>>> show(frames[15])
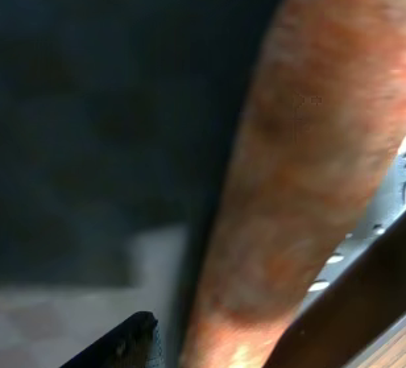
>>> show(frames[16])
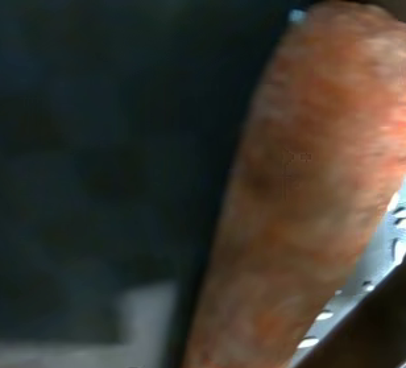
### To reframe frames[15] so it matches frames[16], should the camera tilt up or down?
up

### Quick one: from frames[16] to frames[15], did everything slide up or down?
up

